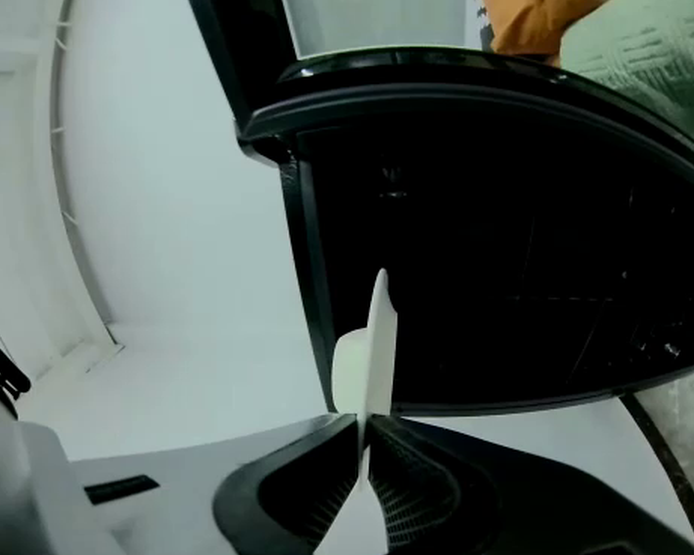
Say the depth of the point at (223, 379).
85.5 centimeters.
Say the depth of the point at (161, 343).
111.8 centimeters.
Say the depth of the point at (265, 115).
13.5 centimeters.
